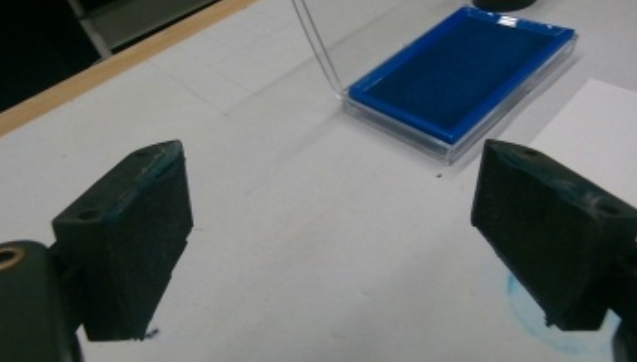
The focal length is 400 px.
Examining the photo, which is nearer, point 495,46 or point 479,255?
point 479,255

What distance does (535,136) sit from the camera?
22.8 cm

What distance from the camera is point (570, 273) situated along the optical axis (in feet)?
0.241

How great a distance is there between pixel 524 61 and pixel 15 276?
279 mm

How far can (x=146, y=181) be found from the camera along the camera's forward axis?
0.082m

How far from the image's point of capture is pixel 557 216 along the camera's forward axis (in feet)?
0.252

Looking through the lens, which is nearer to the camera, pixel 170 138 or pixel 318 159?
pixel 318 159

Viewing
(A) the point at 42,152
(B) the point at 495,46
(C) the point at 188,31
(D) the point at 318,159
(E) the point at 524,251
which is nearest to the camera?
(E) the point at 524,251

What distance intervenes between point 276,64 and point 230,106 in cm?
6.1

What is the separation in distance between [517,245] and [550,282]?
0.037 feet

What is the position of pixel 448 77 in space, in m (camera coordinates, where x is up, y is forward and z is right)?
(0.066, 0.258, 0.083)

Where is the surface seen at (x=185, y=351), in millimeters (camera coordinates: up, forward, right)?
(-77, 176, -60)

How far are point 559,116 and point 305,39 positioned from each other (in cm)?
21.7

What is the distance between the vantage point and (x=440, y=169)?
0.224m

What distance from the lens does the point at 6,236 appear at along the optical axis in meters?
0.250

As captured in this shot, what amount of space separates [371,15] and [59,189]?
0.967ft

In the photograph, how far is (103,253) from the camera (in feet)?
0.224

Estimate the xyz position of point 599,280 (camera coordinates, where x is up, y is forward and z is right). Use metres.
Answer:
(-0.018, 0.071, 0.051)

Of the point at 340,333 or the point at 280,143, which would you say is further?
the point at 280,143

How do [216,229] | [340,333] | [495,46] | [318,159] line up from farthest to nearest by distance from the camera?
[495,46]
[318,159]
[216,229]
[340,333]

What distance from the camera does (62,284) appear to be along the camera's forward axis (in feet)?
0.216

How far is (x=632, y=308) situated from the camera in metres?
0.066

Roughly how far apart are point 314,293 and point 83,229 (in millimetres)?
131
